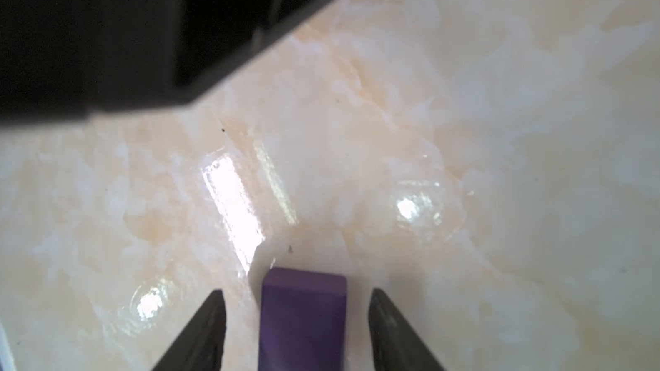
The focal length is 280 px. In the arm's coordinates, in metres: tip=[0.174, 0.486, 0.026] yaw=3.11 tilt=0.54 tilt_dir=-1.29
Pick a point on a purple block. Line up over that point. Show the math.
Purple block: at (301, 340)
Where the gripper would land: (297, 307)
Error right in the image ≈ 0.002 m
Error up in the image ≈ -0.009 m
Image right, in the arm's axes = (cos(yaw), sin(yaw)) = (cos(3.11), sin(3.11)) = (-1.000, 0.032)
Image up, in the arm's axes = (-sin(yaw), cos(yaw)) = (-0.032, -1.000)
Move = error right * image right + error up * image up = 0.002 * (-1.000, 0.032) + (-0.009) * (-0.032, -1.000) = (-0.002, 0.009) m
Goal = tip + move = (0.174, 0.486) + (-0.002, 0.009) = (0.172, 0.495) m
Length of the move = sqrt((-0.002)^2 + 0.009^2) = 0.009 m
Already lined up (within 0.02 m)? 0.009 < 0.02, so yes
